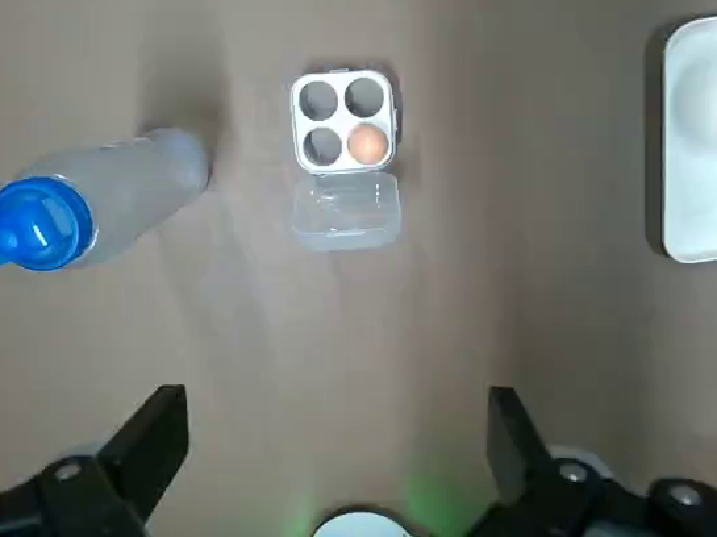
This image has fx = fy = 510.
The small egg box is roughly 10.6 centimetres across.
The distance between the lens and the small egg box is 51.8 centimetres.
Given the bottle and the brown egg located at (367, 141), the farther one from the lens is the brown egg.
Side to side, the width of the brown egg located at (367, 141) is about 3.9 centimetres.
